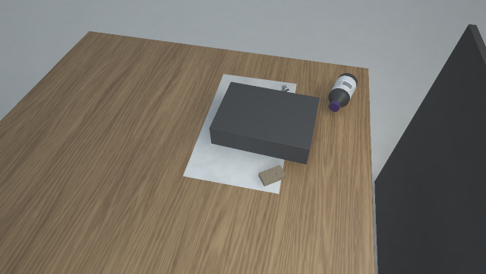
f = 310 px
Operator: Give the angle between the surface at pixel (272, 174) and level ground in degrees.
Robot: 1 degree.
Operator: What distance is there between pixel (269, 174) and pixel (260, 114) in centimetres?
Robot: 16.5 centimeters.
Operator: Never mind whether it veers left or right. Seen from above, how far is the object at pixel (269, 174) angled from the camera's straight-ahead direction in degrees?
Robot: 67 degrees.
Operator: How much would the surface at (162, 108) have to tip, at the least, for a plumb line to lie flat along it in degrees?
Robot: 90 degrees.
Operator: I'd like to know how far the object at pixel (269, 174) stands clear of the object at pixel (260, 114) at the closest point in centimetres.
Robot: 2.9 centimeters.
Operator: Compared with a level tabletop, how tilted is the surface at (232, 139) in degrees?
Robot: 90 degrees.
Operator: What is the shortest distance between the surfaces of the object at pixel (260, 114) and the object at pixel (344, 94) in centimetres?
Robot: 3.3 centimeters.
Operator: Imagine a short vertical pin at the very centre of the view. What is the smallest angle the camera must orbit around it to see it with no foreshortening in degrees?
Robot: 50 degrees.
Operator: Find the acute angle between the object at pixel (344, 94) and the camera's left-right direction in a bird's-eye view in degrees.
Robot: 61 degrees.
